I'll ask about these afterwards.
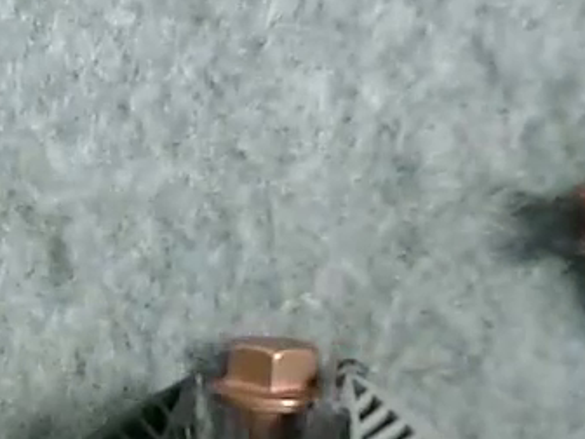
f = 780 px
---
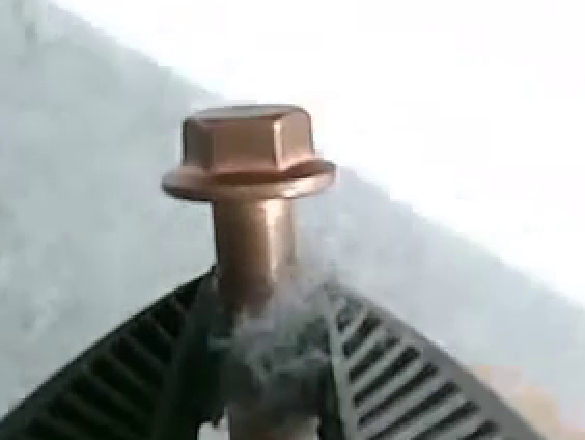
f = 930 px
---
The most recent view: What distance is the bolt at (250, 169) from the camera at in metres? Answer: About 0.111 m.
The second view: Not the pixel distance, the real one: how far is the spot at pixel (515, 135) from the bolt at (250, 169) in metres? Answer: About 0.513 m.
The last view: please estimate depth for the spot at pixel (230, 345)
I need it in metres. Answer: About 0.117 m.
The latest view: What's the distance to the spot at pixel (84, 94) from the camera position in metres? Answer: About 0.403 m.
